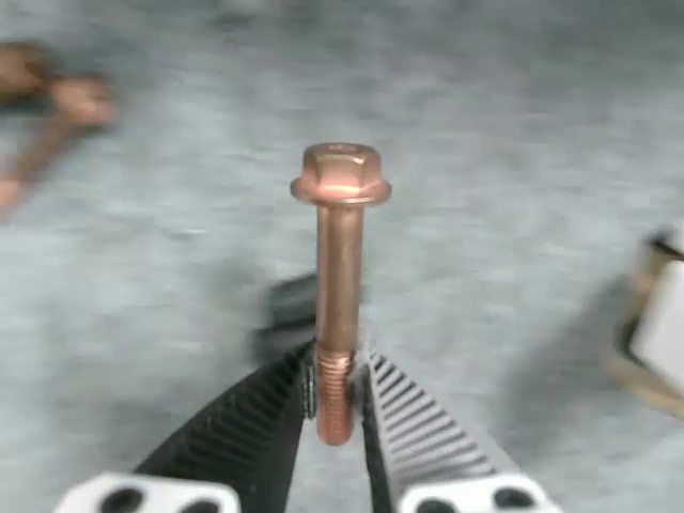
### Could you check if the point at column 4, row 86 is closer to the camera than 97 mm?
No.

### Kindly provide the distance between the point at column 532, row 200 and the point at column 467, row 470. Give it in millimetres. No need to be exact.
About 132 mm, straight-line.

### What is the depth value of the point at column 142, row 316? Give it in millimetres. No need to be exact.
Roughly 208 mm.

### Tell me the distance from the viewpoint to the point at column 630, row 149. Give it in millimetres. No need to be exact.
Approximately 179 mm.

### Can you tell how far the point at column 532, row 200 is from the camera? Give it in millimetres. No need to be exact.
186 mm.

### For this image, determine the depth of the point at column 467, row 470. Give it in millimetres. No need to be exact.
I'd say 80 mm.

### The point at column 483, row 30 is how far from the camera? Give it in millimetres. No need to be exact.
The camera is 161 mm from the point at column 483, row 30.

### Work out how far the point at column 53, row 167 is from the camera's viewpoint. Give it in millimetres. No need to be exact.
About 181 mm from the camera.

